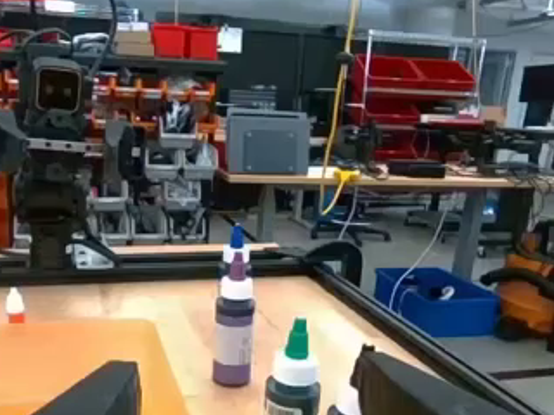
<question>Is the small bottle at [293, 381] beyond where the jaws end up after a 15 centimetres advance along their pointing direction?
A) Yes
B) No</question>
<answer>A</answer>
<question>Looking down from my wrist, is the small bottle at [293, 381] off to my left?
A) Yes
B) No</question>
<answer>B</answer>
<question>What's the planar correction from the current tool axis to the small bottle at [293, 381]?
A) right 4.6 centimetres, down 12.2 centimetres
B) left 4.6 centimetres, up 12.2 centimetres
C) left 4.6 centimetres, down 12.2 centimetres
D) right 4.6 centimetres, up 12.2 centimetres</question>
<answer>A</answer>
